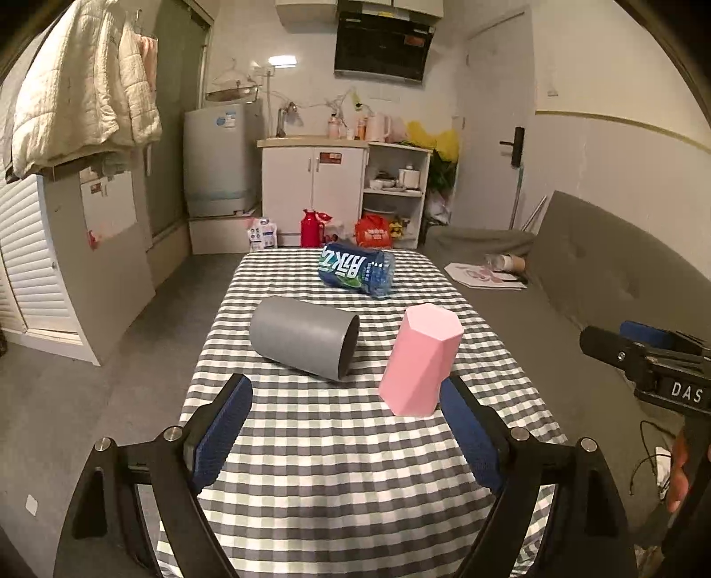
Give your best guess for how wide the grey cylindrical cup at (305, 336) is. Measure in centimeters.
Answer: about 6.6 cm
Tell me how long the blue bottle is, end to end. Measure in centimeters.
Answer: about 11.9 cm
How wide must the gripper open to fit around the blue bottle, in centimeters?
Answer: about 6.6 cm
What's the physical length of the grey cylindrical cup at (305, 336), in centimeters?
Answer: about 11.8 cm
